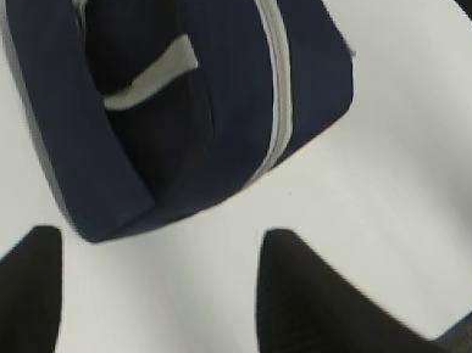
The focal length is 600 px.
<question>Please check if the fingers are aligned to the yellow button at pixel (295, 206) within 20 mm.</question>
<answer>no yellow button in view</answer>
